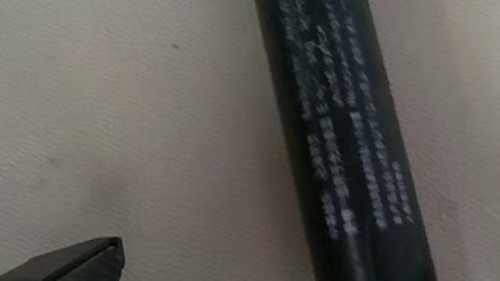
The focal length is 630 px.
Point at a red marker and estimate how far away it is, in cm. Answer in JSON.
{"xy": [342, 150], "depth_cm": 9.1}
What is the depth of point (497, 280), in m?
0.104
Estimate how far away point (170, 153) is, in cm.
10.7
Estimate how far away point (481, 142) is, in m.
0.109
